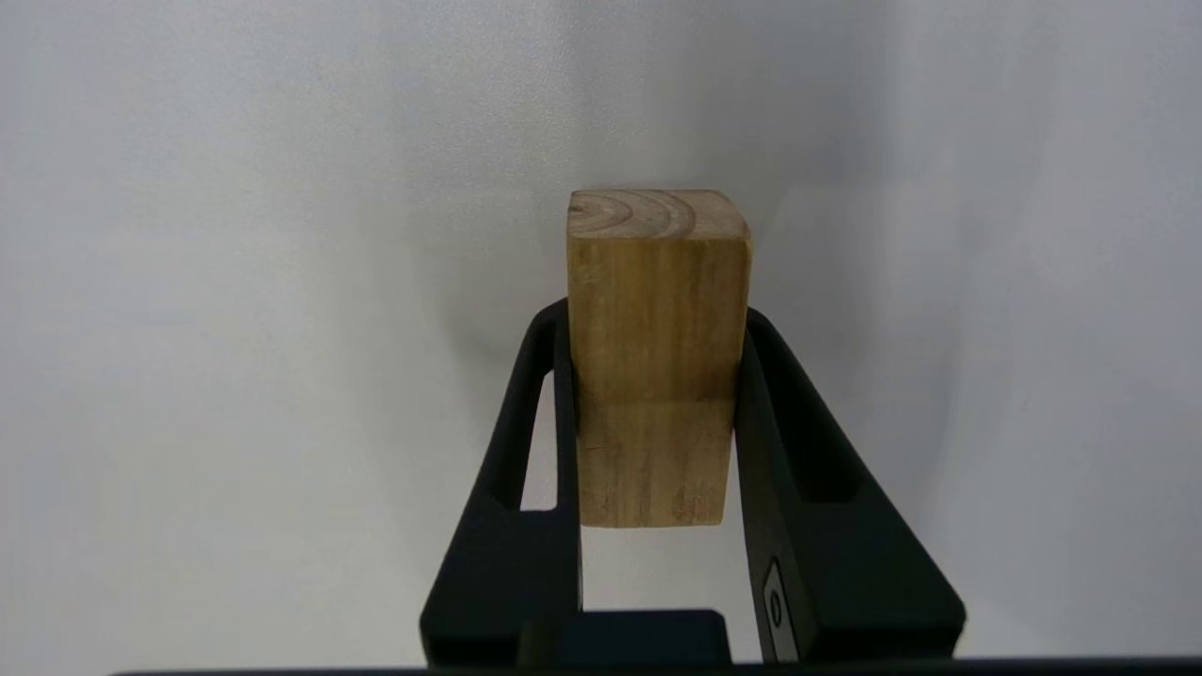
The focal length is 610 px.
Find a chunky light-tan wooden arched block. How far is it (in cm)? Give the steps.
Location: (657, 357)
Edges: (572, 359), (740, 359)
Size in pixels = 740 - 572 = 168 px
Actual size ≈ 2.9 cm
Distance = focal length · actual size / size in pixels = 610 · 2.9 / 168 = 10.5 cm
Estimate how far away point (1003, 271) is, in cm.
13.1
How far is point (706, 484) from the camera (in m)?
0.12
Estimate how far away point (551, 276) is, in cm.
13.3
